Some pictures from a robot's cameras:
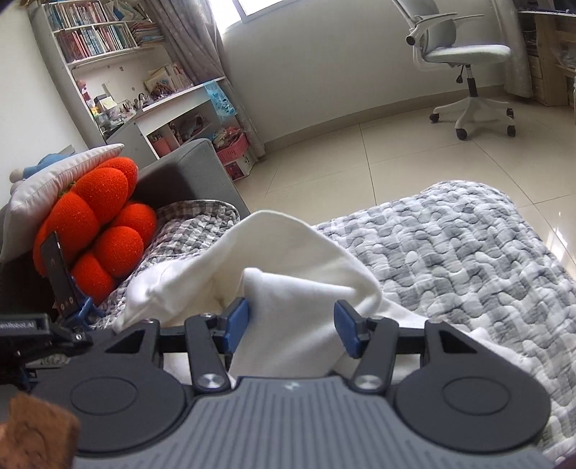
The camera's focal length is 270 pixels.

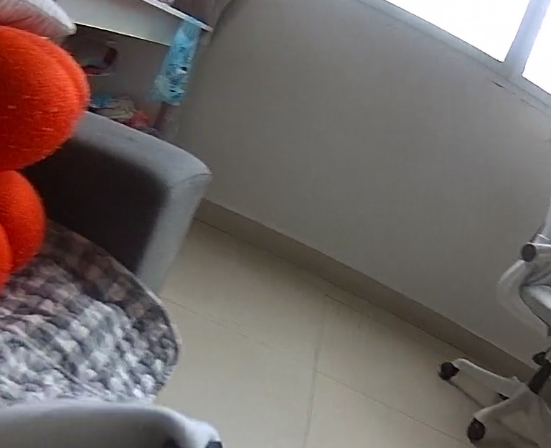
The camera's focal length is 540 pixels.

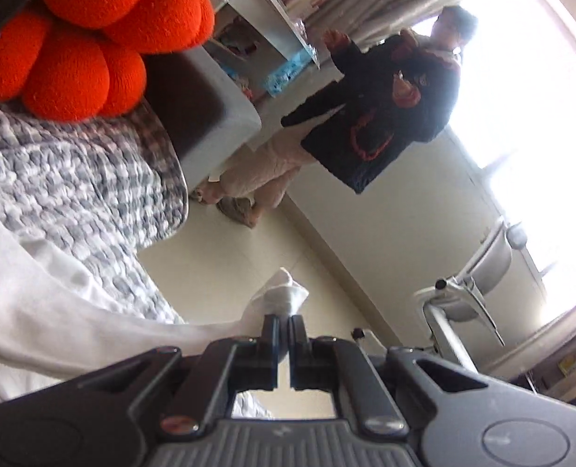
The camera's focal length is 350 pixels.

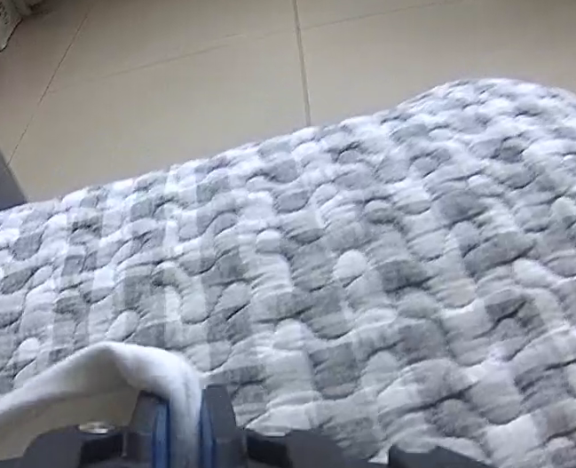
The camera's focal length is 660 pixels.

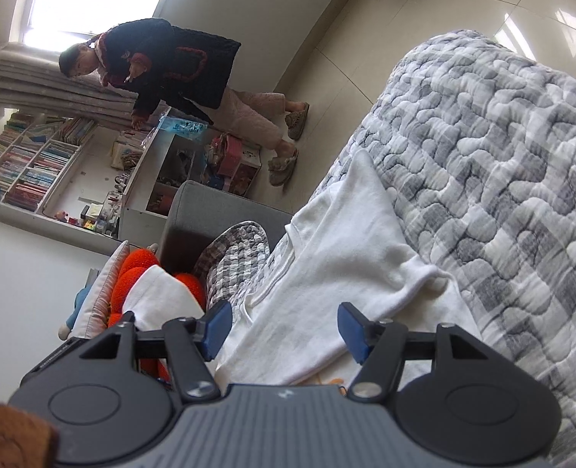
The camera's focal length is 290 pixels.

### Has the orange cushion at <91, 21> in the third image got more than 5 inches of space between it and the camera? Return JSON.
{"value": true}

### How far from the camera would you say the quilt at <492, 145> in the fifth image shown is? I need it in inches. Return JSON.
{"value_in": 5}

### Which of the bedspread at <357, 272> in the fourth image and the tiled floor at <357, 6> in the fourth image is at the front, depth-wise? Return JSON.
{"value": "bedspread"}

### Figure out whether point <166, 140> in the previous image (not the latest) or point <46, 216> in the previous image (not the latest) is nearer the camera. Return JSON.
{"value": "point <46, 216> in the previous image (not the latest)"}

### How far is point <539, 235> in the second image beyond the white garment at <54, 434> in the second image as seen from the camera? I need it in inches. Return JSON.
{"value_in": 53}

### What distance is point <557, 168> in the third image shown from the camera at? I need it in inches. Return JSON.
{"value_in": 64}

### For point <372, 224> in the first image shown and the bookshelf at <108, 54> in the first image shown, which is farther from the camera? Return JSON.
{"value": "bookshelf at <108, 54> in the first image shown"}

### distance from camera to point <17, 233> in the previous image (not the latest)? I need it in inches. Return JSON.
{"value_in": 13}

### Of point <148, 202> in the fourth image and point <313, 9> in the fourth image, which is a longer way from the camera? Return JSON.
{"value": "point <313, 9> in the fourth image"}

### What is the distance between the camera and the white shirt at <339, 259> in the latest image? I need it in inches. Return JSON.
{"value_in": 8}

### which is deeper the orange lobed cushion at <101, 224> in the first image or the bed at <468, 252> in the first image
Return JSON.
{"value": "orange lobed cushion"}

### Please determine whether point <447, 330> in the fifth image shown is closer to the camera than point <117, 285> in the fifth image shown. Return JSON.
{"value": true}

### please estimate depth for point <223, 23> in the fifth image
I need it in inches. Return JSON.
{"value_in": 55}

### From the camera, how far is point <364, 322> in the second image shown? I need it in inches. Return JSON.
{"value_in": 75}

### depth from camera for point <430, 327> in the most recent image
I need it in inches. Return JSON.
{"value_in": 5}

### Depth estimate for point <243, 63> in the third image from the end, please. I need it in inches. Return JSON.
{"value_in": 66}

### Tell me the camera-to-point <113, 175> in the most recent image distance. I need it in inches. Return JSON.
{"value_in": 66}

